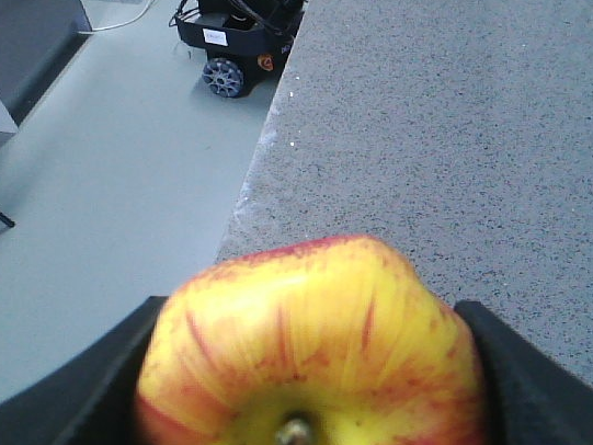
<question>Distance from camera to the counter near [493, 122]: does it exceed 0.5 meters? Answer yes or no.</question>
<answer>yes</answer>
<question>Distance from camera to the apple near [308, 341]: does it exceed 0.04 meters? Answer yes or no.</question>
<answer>yes</answer>
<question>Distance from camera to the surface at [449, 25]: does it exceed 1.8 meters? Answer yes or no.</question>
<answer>no</answer>
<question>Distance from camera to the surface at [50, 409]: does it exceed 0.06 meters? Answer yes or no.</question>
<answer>yes</answer>
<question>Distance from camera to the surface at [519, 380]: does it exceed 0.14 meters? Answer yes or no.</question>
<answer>no</answer>
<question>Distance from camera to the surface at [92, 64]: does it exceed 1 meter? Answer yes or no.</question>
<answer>yes</answer>
